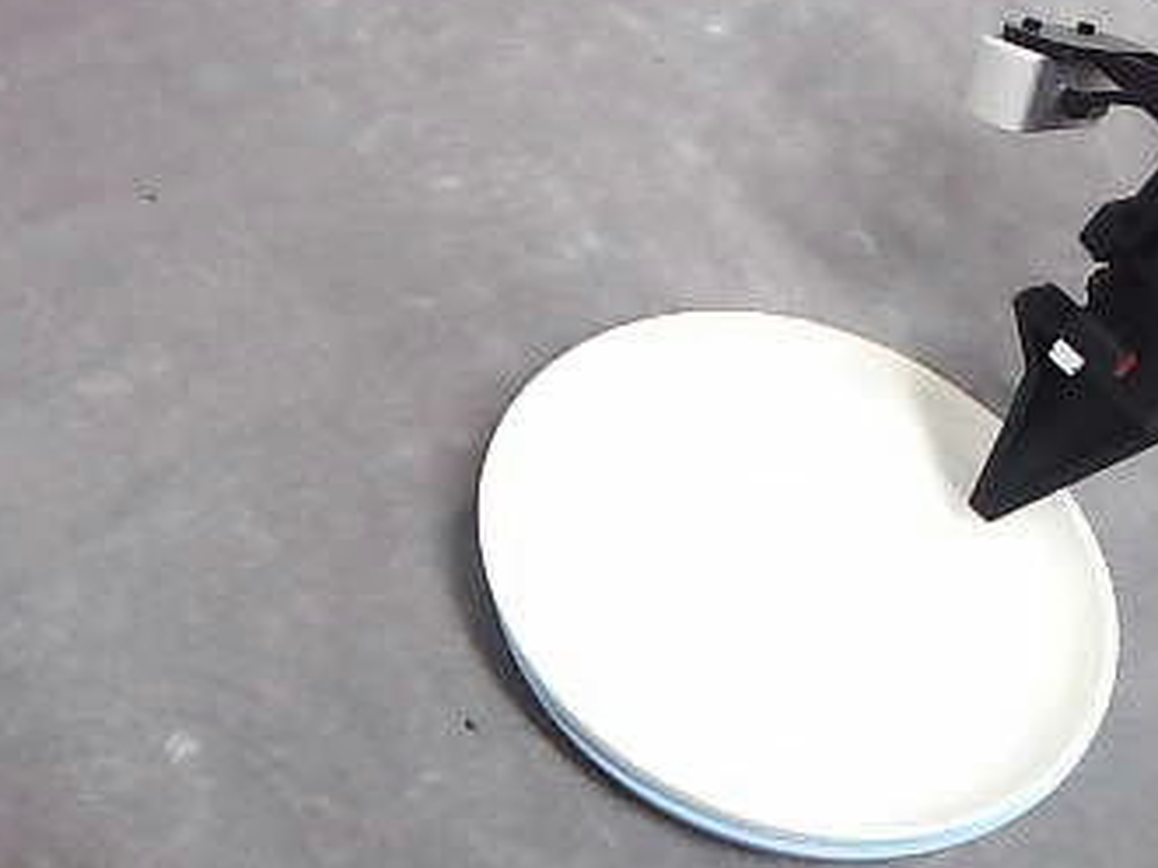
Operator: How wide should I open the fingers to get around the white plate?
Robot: Maybe 20.7 cm.
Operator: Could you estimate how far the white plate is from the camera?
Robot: Estimated at 50.4 cm.
